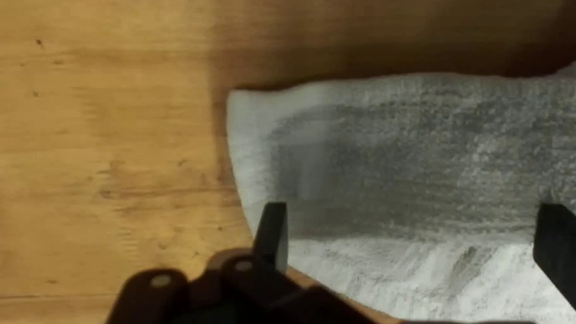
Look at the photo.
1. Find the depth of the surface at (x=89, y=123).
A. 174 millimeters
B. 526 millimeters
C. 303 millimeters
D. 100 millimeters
A.
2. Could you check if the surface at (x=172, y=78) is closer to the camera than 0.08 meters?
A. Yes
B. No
B.
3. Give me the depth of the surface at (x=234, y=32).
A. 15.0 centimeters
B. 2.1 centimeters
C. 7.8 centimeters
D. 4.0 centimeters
A.
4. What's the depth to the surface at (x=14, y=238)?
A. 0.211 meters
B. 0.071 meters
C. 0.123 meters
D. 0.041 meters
A.
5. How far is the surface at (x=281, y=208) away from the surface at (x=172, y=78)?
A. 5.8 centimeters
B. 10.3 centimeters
A.
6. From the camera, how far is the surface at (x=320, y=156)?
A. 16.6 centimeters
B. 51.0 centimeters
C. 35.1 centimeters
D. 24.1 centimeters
A.
